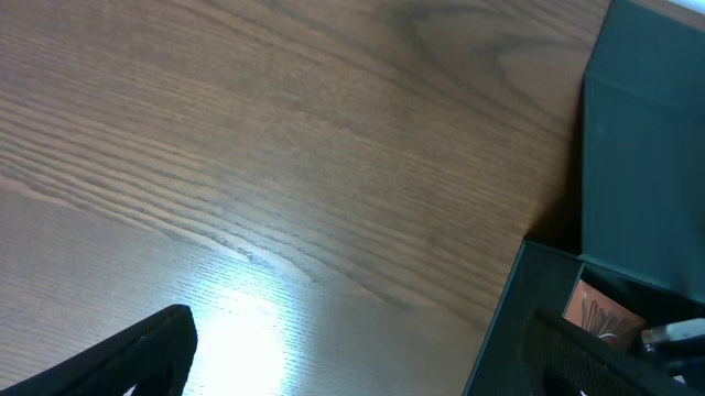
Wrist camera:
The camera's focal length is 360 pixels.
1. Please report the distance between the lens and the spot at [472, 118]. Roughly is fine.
around 33cm
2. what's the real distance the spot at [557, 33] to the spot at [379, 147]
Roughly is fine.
around 20cm
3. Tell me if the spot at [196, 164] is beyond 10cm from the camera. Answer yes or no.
yes
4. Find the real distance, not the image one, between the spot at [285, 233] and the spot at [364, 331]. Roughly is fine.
around 12cm
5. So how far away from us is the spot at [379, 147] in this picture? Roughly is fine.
around 33cm
